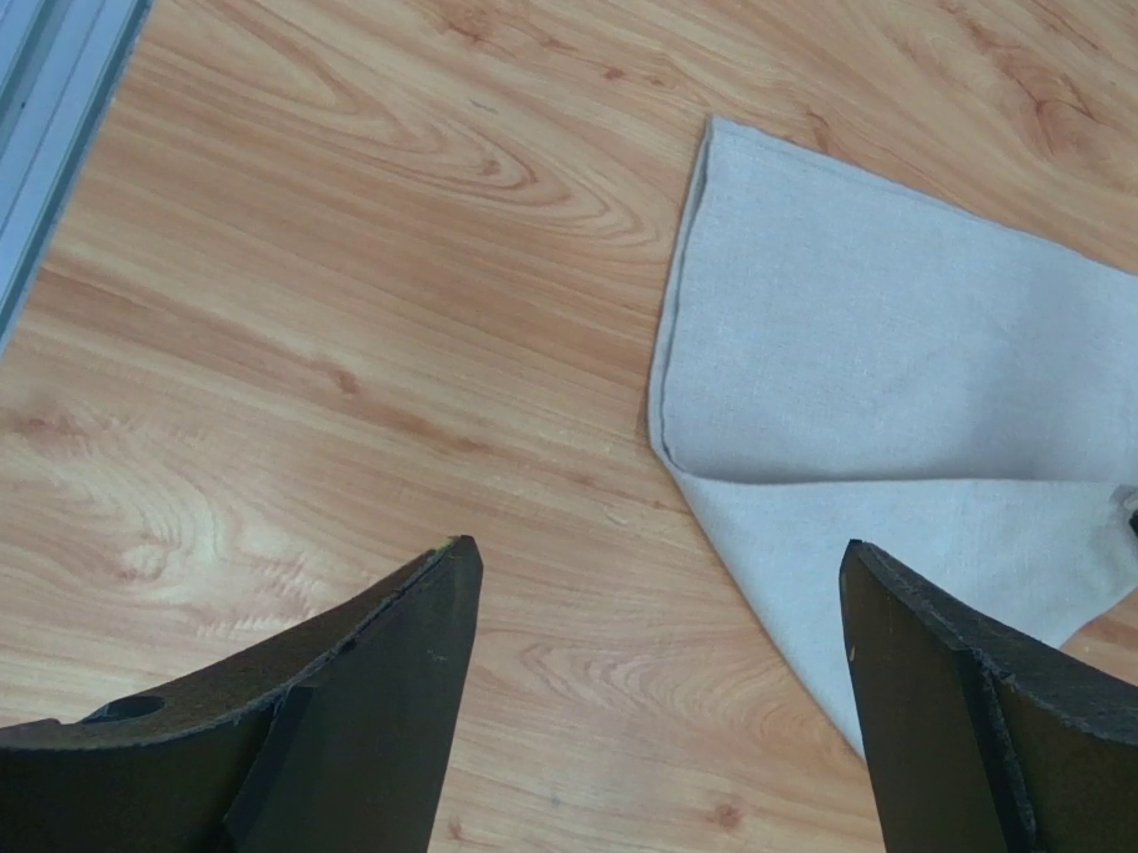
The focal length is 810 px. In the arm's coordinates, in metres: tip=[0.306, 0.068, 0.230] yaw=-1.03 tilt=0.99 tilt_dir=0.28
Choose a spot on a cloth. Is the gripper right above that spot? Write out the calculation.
Cloth: at (942, 390)
Spot straight below the gripper: (479, 528)
Error right in the picture ≈ 0.250 m
Error up in the picture ≈ 0.075 m
Picture right, in the arm's axes = (cos(yaw), sin(yaw)) = (cos(-1.03), sin(-1.03)) = (0.515, -0.857)
Picture up, in the arm's axes = (-sin(yaw), cos(yaw)) = (0.857, 0.515)
Move = error right × picture right + error up × picture up = 0.250 × (0.515, -0.857) + 0.075 × (0.857, 0.515) = (0.193, -0.176) m
New position = tip + move = (0.306, 0.068) + (0.193, -0.176) = (0.499, -0.108) m
Distance to move = √(0.193² + (-0.176)²) = 0.261 m
Lined up (within 0.02 m)? 0.261 ≥ 0.02, so no
